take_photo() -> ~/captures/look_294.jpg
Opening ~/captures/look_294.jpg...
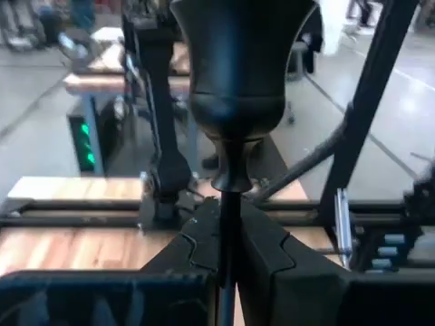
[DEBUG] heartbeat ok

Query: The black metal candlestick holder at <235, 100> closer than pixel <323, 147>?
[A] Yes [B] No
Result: A
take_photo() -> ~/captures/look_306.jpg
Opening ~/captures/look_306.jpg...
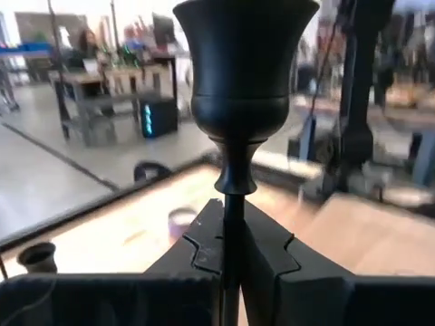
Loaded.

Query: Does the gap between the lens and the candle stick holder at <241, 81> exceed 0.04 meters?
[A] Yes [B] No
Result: A
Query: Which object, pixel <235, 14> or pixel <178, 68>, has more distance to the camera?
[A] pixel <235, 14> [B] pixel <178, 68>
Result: B
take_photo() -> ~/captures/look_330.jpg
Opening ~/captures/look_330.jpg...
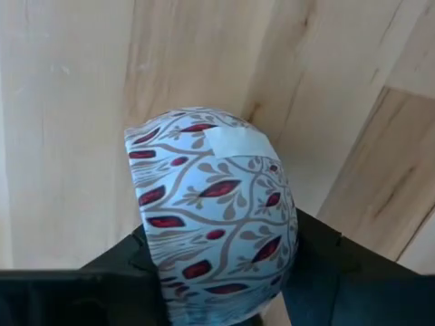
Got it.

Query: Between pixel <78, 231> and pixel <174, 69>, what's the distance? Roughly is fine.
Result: 0.1 meters
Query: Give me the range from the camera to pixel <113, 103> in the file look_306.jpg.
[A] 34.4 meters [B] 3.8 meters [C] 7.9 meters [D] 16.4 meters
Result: B
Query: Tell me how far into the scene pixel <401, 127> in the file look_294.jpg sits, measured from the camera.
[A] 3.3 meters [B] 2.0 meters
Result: A
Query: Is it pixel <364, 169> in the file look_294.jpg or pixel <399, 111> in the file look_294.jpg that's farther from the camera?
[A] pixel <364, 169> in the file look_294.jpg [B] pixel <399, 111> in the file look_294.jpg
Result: B
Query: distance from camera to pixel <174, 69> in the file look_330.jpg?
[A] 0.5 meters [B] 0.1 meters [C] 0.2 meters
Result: B
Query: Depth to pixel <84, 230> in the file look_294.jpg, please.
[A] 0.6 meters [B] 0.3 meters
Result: A
